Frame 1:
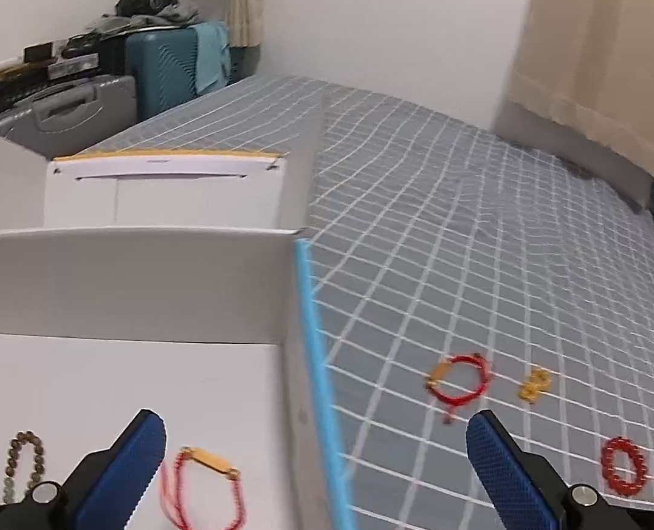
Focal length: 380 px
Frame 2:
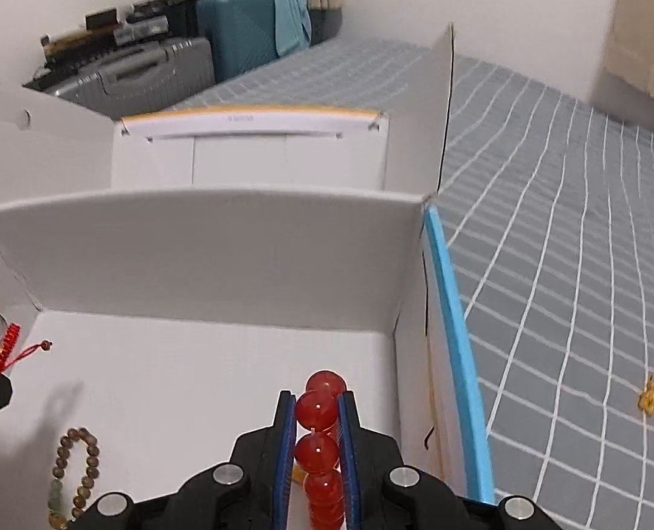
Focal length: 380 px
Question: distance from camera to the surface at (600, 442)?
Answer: 205 millimetres

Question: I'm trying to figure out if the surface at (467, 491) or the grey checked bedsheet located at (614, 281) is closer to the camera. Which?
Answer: the surface at (467, 491)

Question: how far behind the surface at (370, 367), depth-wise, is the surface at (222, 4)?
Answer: 510 millimetres

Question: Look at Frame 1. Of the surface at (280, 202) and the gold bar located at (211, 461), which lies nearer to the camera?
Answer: the gold bar located at (211, 461)

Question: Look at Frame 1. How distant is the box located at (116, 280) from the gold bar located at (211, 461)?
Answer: 157 millimetres

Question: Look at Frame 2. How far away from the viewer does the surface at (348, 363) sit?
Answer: 259 millimetres

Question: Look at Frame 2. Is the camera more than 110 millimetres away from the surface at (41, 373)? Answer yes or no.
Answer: yes

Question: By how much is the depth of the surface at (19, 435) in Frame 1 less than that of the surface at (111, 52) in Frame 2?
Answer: 492 millimetres

